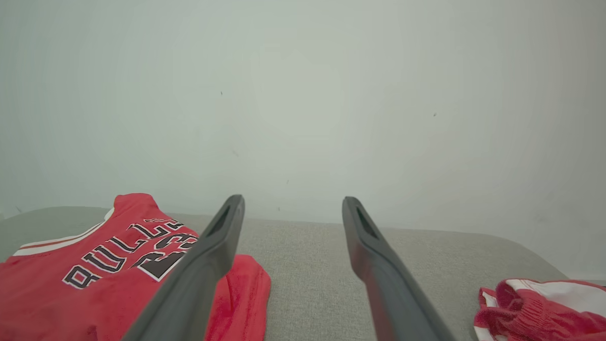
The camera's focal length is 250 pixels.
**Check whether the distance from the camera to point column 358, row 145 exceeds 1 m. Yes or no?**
No.

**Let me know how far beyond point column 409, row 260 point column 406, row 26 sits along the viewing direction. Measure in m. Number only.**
0.209

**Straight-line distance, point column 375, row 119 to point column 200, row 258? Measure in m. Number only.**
0.607

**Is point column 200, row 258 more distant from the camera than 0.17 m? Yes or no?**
No.

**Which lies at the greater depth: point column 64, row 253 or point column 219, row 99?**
point column 219, row 99

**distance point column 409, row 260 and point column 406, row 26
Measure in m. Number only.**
0.501

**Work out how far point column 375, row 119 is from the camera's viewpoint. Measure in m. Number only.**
0.625

